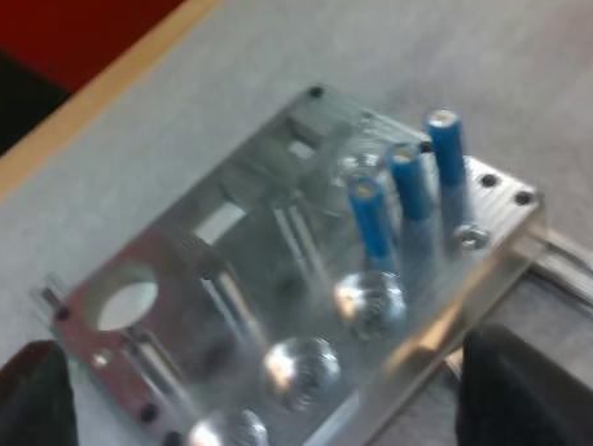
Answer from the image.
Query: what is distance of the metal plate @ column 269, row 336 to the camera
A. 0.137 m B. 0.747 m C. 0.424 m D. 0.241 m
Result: C.
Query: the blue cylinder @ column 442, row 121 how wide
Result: 0.017 m.
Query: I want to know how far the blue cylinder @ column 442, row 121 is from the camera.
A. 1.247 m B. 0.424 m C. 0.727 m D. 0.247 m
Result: B.
